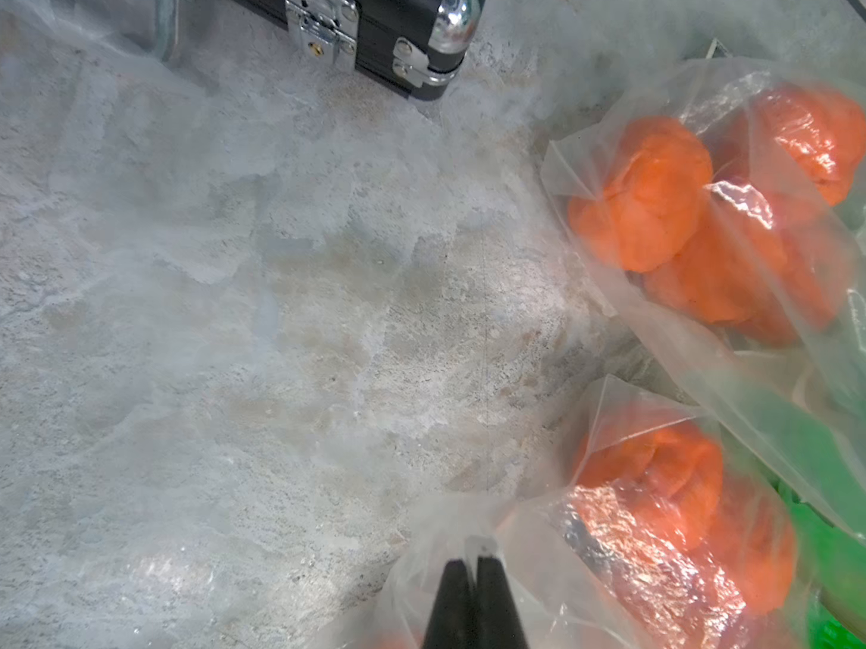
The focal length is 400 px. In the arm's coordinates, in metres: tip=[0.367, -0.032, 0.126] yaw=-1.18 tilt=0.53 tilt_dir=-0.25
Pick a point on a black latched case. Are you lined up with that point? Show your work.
Black latched case: pixel (395, 30)
Where the gripper would land: (394, 441)
Gap right in the image ≈ -0.006 m
Gap up in the image ≈ 0.157 m
Image right, in the arm's axes = (cos(yaw), sin(yaw)) = (cos(-1.18), sin(-1.18)) = (0.381, -0.925)
Image up, in the arm's axes = (-sin(yaw), cos(yaw)) = (0.925, 0.381)
Move = gap right × image right + gap up × image up = -0.006 × (0.381, -0.925) + 0.157 × (0.925, 0.381) = (0.143, 0.065) m
Goal = tip + move = (0.367, -0.032) + (0.143, 0.065) = (0.510, 0.033) m
Distance to move = √(0.143² + 0.065²) = 0.157 m
Lined up (within 0.02 m)? 0.157 ≥ 0.02, so no
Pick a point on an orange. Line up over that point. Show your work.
Orange: pixel (633, 228)
Where the gripper would land: (394, 441)
Gap right in the image ≈ 0.100 m
Gap up in the image ≈ 0.095 m
Image right, in the arm's axes = (cos(yaw), sin(yaw)) = (cos(-1.18), sin(-1.18)) = (0.381, -0.925)
Image up, in the arm's axes = (-sin(yaw), cos(yaw)) = (0.925, 0.381)
Move = gap right × image right + gap up × image up = 0.100 × (0.381, -0.925) + 0.095 × (0.925, 0.381) = (0.126, -0.056) m
Goal = tip + move = (0.367, -0.032) + (0.126, -0.056) = (0.493, -0.088) m
Distance to move = √(0.126² + (-0.056)²) = 0.138 m
Lined up already (within 0.02 m)? 0.138 ≥ 0.02, so no
